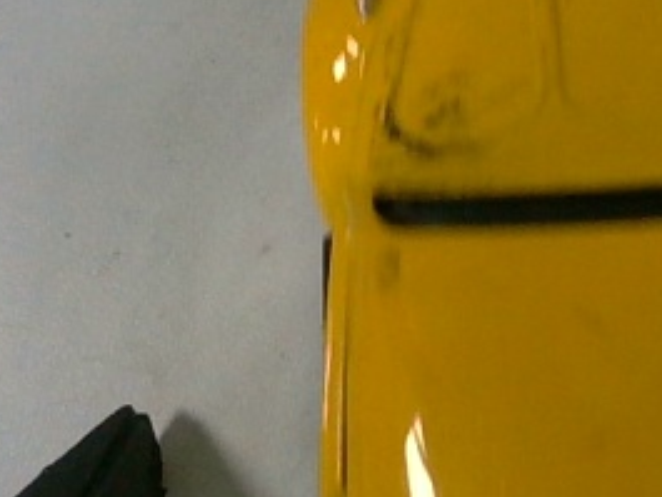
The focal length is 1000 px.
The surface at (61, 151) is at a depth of 11.6 centimeters.
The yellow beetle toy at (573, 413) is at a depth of 7.7 centimeters.
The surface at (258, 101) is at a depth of 11.4 centimeters.
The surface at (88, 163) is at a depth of 11.5 centimeters.
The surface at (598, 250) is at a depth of 8.0 centimeters.
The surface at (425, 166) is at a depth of 8.4 centimeters.
